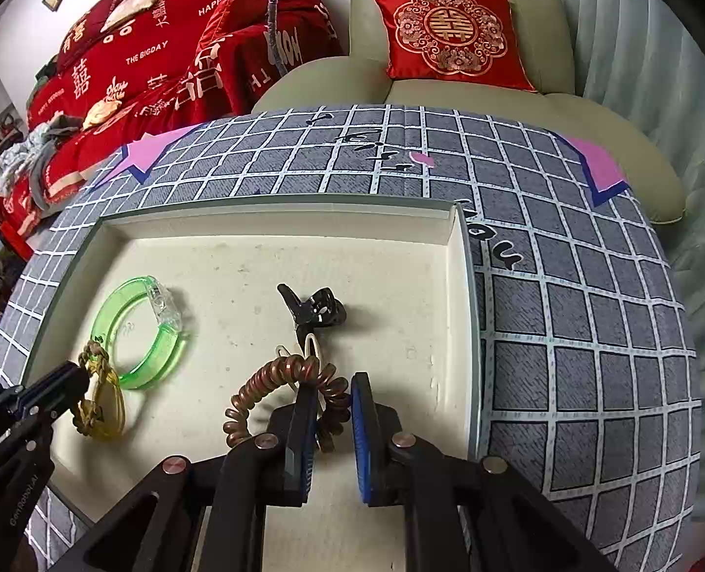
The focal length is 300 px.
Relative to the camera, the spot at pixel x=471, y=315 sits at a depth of 0.122 m.
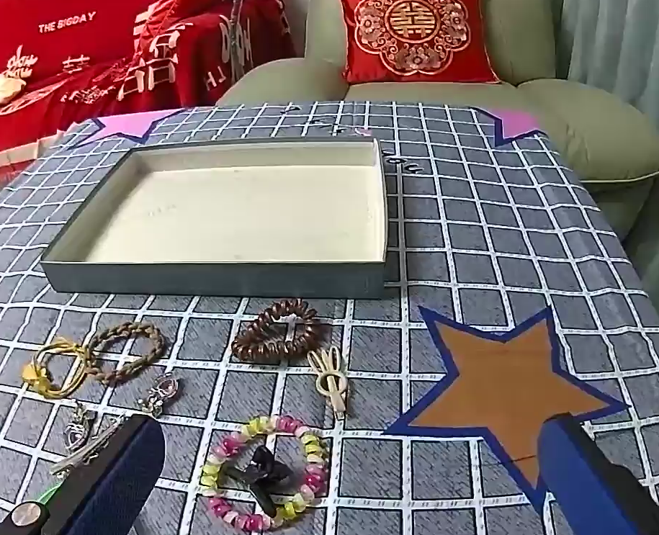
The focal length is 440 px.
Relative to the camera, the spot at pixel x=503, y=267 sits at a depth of 0.346 m.
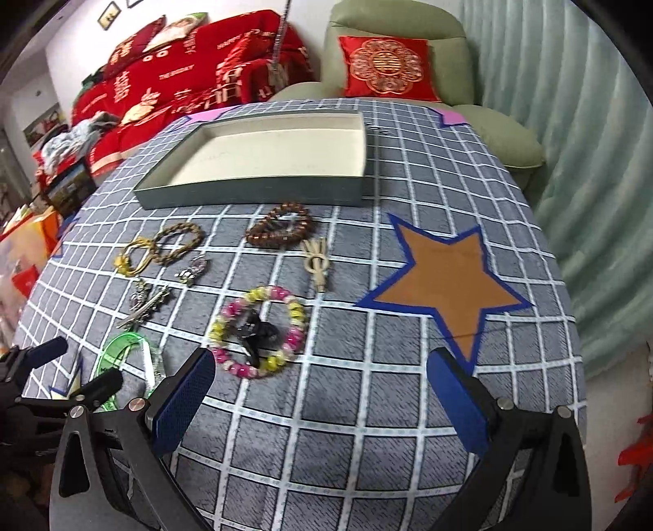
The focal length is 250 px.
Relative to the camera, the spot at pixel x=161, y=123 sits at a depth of 0.887 m.
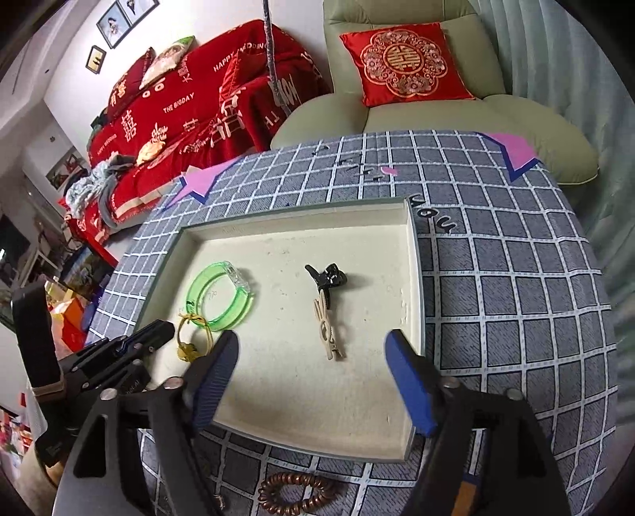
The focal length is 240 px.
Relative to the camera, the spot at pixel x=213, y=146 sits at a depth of 0.798 m.
